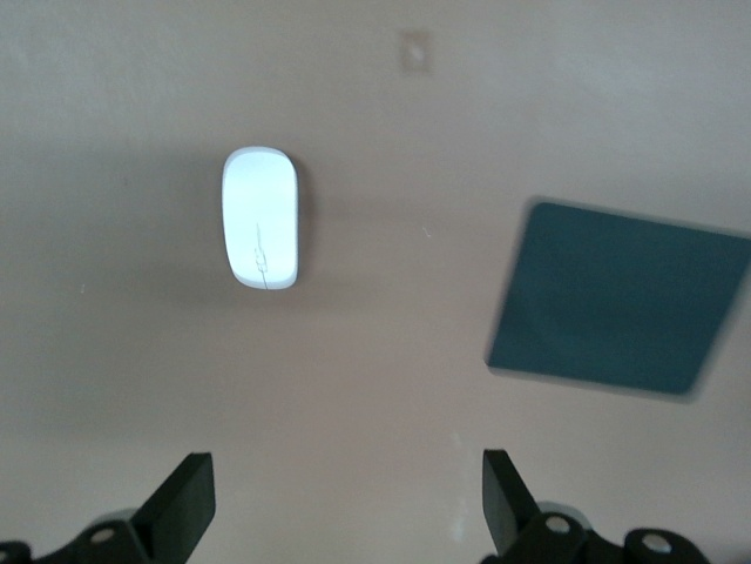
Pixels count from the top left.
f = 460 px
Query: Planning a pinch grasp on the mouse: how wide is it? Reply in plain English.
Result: The mouse: about 0.060 m.
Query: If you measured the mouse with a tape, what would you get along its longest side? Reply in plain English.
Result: I'd guess 0.115 m.
